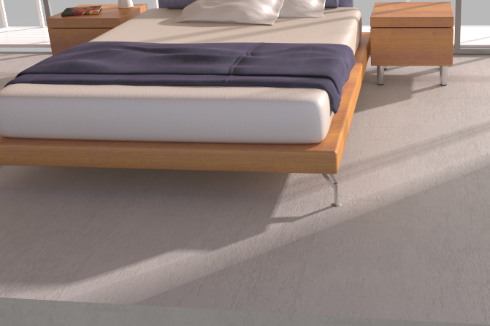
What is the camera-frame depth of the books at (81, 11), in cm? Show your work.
Edges: (62, 12), (101, 9)
Actual span across the view ≈ 33.1 cm
Apparent span = √((101 - 62)² + (12 - 9)²) = 39 px
Focal length ≈ 650 px
Distance from the camera = focal length · actual span / apparent span = 650 · 33.1 / 39 = 551.7 cm
